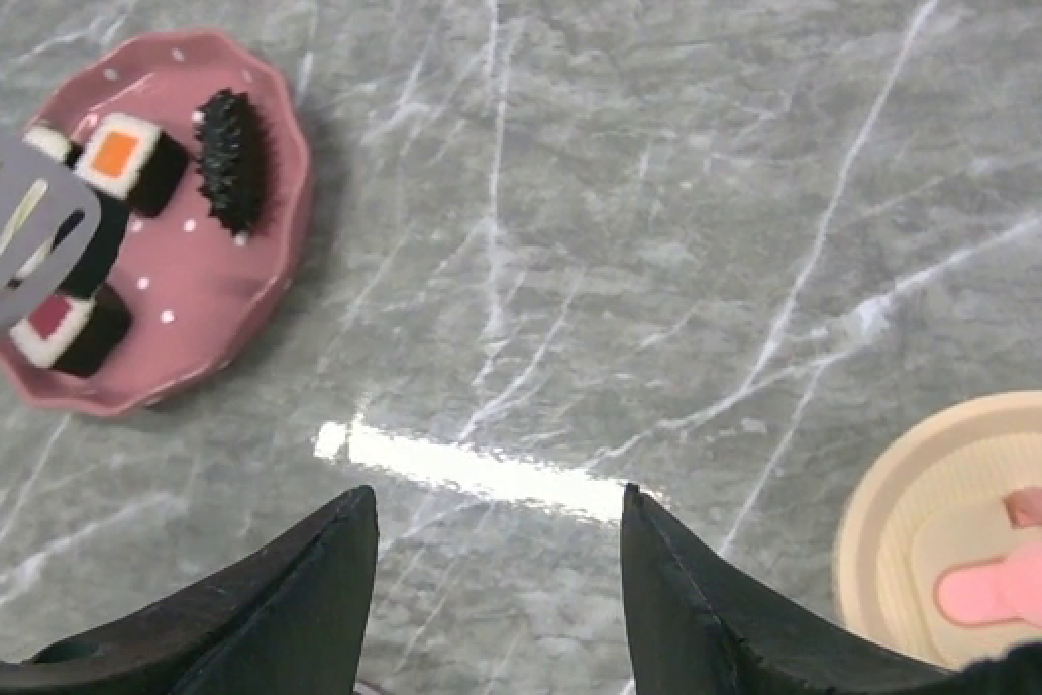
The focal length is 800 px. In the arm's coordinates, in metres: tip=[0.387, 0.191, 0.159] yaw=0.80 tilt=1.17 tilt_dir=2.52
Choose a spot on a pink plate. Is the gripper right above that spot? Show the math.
Pink plate: pixel (198, 289)
Going straight down, the gripper lands at: (648, 566)
Gap right in the image ≈ -0.200 m
Gap up in the image ≈ 0.130 m
Image right, in the arm's axes = (cos(yaw), sin(yaw)) = (cos(0.80), sin(0.80)) = (0.697, 0.717)
Image up, in the arm's axes = (-sin(yaw), cos(yaw)) = (-0.717, 0.697)
Move = gap right · image right + gap up · image up = -0.200 · (0.697, 0.717) + 0.130 · (-0.717, 0.697) = (-0.233, -0.053) m
Target = tip + move = (0.387, 0.191) + (-0.233, -0.053) = (0.154, 0.138) m
Length of the move = √((-0.233)² + (-0.053)²) = 0.239 m
Lined up (within 0.02 m)? 0.239 ≥ 0.02, so no
